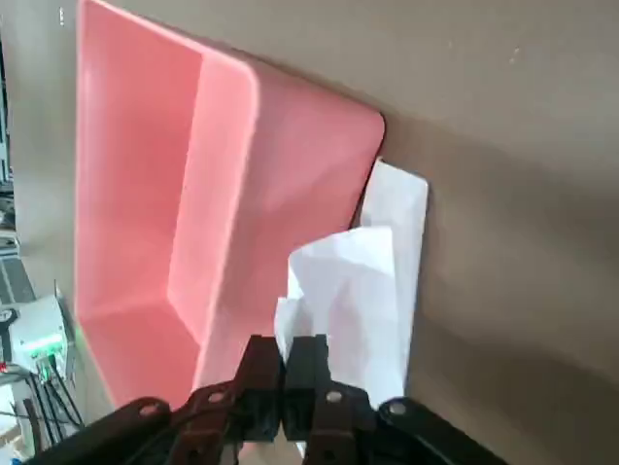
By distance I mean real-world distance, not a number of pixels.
How far is point (528, 286) from point (107, 38)? Tell me briefly.
Answer:
Best guess: 34.1 centimeters.
what is distance of point (140, 411) to the camera
Tell me briefly.
Answer:
That's 9.5 centimeters.
please estimate depth for point (107, 38)
Tell me briefly.
Answer:
Roughly 29.8 centimeters.
Range to point (468, 23)? Tell me briefly.
Answer:
Around 18.2 centimeters.
Depth comparison between point (589, 90) and point (528, 286): which is farther? Tell me briefly.
Answer:
Farther: point (528, 286)
Determine whether point (431, 122) is positioned farther from the camera than point (137, 422).
Answer:
Yes
